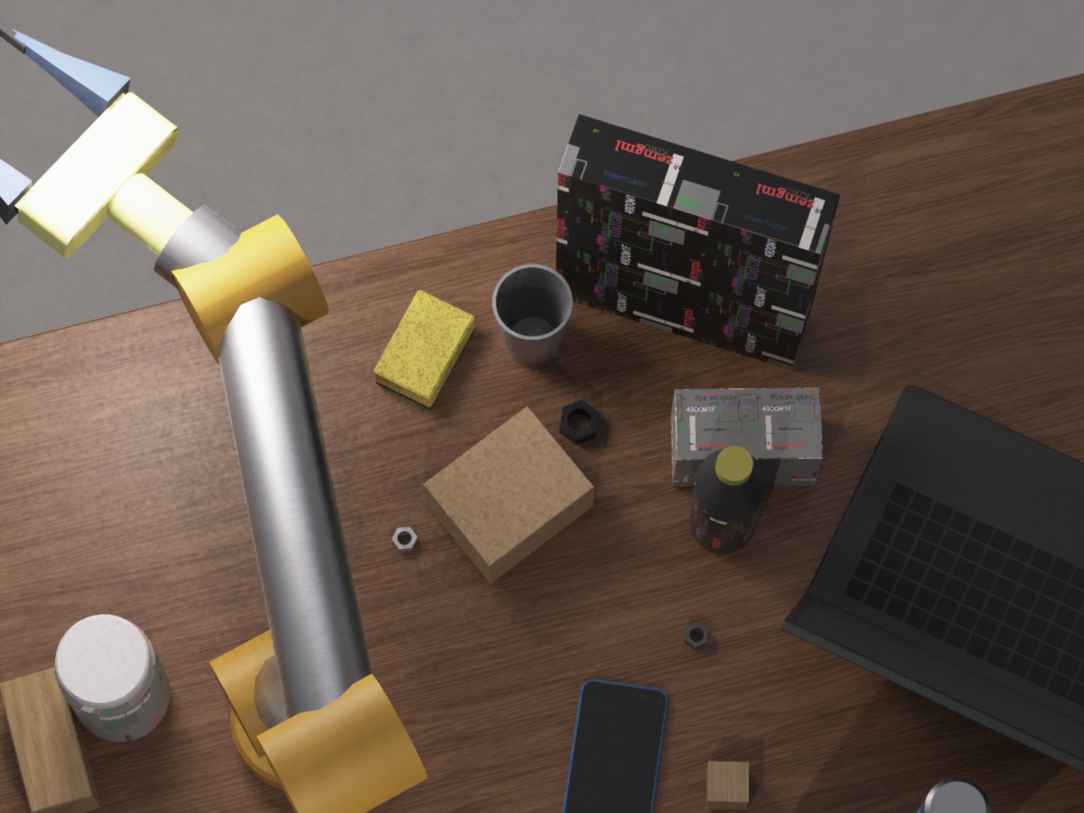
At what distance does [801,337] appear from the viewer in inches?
107.37

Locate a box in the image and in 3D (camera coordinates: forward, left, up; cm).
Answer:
(751, 427), at (265.8, -17.8, -1.8)

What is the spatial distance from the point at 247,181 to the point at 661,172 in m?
1.260

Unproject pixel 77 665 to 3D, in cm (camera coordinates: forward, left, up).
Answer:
(253.7, 37.8, -21.0)

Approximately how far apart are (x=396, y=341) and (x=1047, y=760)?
667 mm

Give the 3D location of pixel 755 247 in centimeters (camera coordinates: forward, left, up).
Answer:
(251.6, -17.2, 12.8)

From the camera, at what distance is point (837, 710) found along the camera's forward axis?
2665mm

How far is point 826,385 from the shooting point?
275.5cm

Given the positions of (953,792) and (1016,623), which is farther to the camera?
(1016,623)

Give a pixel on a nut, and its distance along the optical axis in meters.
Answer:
[579, 410], 2.736 meters

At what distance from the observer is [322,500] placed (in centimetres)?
235.5

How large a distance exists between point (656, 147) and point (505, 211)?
1.168 metres

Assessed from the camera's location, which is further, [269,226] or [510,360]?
[510,360]

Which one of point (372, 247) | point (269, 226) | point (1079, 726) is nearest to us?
point (269, 226)

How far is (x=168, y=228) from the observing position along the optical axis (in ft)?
8.055

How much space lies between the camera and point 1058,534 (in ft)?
8.863

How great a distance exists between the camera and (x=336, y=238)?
144.02 inches

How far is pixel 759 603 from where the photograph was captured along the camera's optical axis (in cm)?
269.4

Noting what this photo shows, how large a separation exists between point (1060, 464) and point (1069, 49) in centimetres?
113.6
